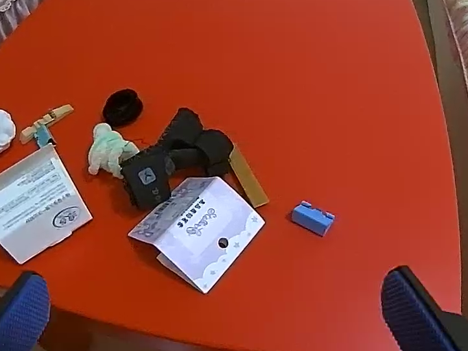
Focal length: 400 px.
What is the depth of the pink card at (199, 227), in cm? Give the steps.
Actual size ≈ 6.0 cm
Endpoints: (168, 202), (236, 259)
Size in the image = √((236 − 168)² + (259 − 202)²) = 89 px
Distance from the camera = focal length × actual size / size in the image = 400 × 6.0 / 89 = 27.0 cm
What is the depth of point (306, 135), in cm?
31.3
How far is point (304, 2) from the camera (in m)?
0.450
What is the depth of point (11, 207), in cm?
25.0
